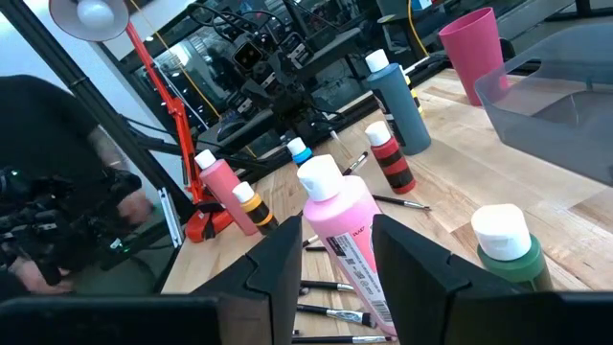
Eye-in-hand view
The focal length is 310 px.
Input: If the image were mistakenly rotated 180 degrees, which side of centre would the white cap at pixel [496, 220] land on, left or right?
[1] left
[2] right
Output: 1
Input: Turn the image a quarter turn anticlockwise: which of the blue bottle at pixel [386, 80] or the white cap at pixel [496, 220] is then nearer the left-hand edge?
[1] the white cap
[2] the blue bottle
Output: 2
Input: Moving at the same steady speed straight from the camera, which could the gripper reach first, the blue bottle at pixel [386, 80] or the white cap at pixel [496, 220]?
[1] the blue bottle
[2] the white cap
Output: 2
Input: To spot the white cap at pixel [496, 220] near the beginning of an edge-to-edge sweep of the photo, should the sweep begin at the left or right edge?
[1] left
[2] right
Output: 2
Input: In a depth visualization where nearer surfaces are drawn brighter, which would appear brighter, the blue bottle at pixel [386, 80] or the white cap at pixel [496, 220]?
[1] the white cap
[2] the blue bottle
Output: 1
